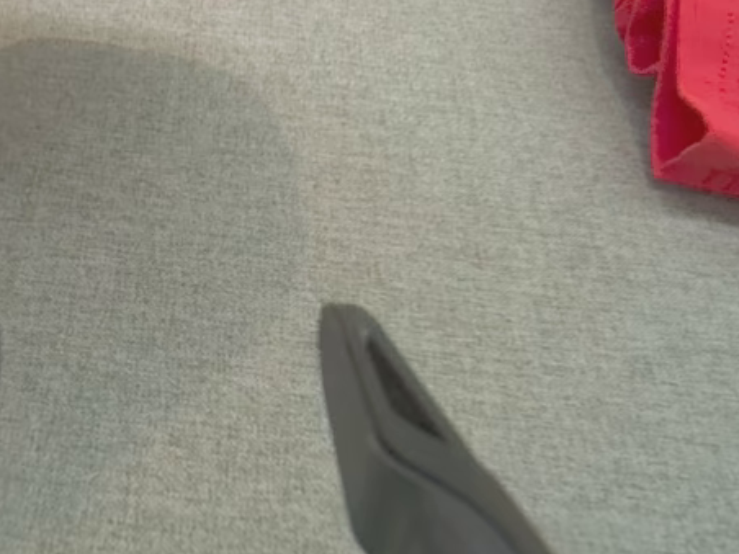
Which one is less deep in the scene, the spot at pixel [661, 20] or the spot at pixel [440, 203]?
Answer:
spot at pixel [440, 203]
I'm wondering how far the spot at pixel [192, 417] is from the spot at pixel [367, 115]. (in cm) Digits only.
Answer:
10.7
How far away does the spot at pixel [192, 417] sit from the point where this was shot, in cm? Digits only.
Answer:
16.4
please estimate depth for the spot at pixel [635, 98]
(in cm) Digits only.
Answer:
26.4
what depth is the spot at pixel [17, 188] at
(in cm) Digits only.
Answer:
18.5
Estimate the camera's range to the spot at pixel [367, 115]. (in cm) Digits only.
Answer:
23.3
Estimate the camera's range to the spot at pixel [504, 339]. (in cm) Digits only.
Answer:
19.7
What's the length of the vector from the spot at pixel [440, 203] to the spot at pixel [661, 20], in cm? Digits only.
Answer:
9.1
